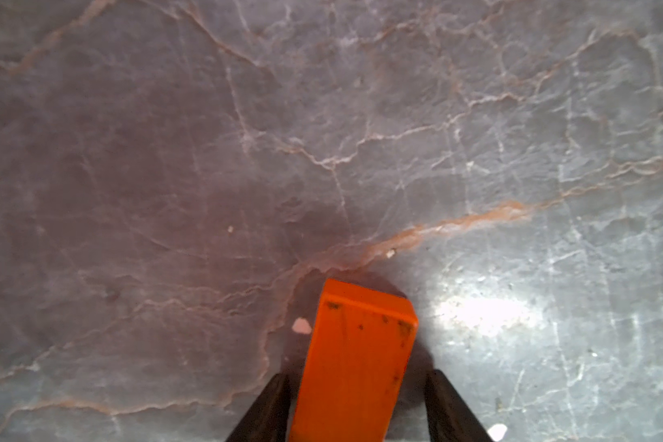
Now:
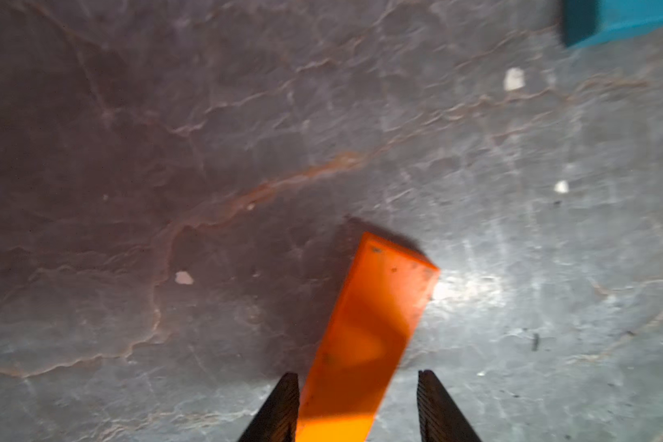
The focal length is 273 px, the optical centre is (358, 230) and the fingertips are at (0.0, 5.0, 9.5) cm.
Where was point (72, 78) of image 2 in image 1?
[216, 95]
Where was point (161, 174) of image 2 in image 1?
[295, 209]
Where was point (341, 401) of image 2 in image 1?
out of view
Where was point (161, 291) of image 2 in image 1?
[273, 338]
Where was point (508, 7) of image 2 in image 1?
out of view
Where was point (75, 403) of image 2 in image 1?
out of view
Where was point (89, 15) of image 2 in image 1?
[246, 27]
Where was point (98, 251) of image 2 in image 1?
[213, 288]
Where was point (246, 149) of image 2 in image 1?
[396, 189]
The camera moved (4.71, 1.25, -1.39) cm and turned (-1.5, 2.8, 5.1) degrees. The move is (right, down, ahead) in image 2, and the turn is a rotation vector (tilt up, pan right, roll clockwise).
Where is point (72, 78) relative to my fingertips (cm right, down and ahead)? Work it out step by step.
Match in image 1: (216, 95)
Lens distortion: small
Corrected for the turn = (216, 95) rotated by (1.5, -2.8, -5.1) degrees = (184, 96)
Parallax in x = 184 − 72 = 112 px
Pixels from centre = 184 − 358 = -174 px
Depth = (focal length × move right − pixels from centre × move ahead) ÷ parallax = (273 × 4.71 − (-174) × (-1.39)) ÷ 112 = (1285.83 − 241.86) ÷ 112 = 1043.97 ÷ 112 = 9.3 cm
Right of the camera ≈ -9.8 cm
Down from the camera ≈ -4.9 cm
From the fingertips = (right, down, depth) − fingertips = (-9.8, -4.9, 9.3) − (0.0, 5.0, 9.5) = (-9.8, -9.9, -0.2) cm
Is that point where the fingertips would close? no
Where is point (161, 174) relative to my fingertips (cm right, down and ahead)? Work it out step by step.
Match in image 1: (295, 209)
Lens distortion: small
Corrected for the turn = (295, 209) rotated by (1.5, -2.8, -5.1) degrees = (279, 208)
Parallax in x = 279 − 161 = 118 px
Pixels from centre = 279 − 358 = -79 px
Depth = (focal length × move right − pixels from centre × move ahead) ÷ parallax = (273 × 4.71 − (-79) × (-1.39)) ÷ 118 = (1285.83 − 109.81) ÷ 118 = 1176.02 ÷ 118 = 10.0 cm
Right of the camera ≈ -7.2 cm
Down from the camera ≈ -1.9 cm
From the fingertips = (right, down, depth) − fingertips = (-7.2, -1.9, 10.0) − (0.0, 5.0, 9.5) = (-7.2, -6.9, 0.5) cm
Is that point where the fingertips would close? no
